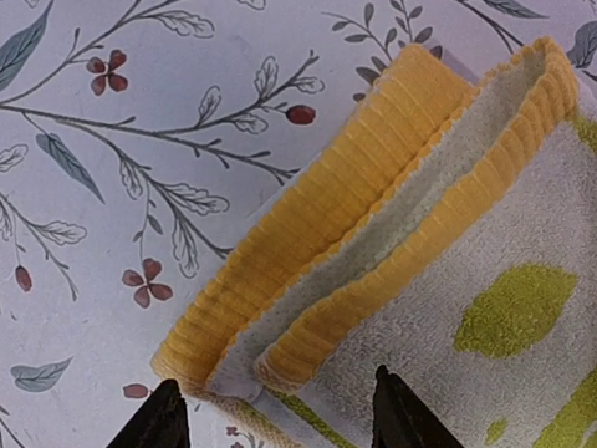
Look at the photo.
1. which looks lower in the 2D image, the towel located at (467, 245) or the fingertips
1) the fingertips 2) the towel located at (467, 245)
1
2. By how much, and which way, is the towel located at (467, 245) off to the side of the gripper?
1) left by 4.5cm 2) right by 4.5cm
2
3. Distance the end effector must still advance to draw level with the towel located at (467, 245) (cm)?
1.7cm.
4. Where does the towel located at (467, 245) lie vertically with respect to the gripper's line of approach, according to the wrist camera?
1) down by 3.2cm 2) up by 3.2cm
2
